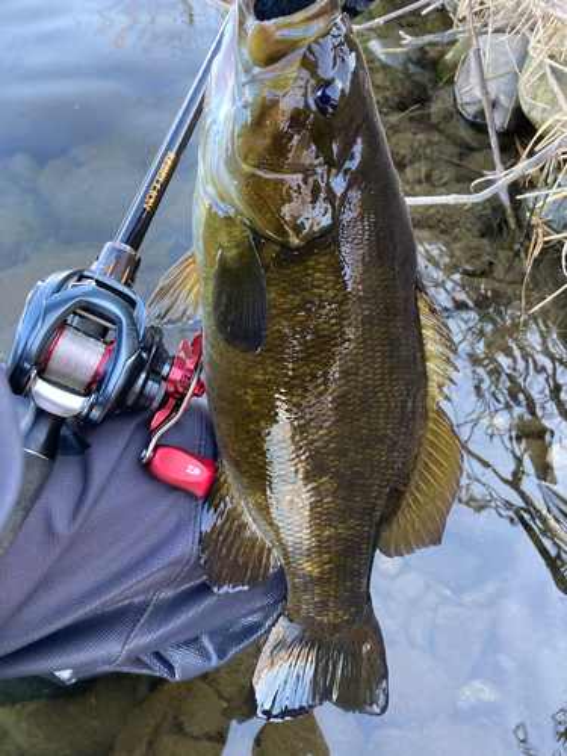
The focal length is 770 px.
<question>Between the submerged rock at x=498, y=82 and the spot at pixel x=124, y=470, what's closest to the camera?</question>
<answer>The spot at pixel x=124, y=470, I think.</answer>
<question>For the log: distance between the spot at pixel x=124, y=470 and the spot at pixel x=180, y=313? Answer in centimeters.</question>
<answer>About 6.9 cm apart.</answer>
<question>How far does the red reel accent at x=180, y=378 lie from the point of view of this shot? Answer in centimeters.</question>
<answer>Approximately 30.2 cm.</answer>
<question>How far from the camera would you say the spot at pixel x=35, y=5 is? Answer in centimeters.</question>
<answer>Maybe 65.5 cm.</answer>
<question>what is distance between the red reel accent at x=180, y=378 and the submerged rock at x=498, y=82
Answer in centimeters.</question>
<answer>Approximately 50.7 cm.</answer>
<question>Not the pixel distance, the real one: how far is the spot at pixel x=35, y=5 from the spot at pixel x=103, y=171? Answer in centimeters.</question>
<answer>I'd say 22.5 cm.</answer>
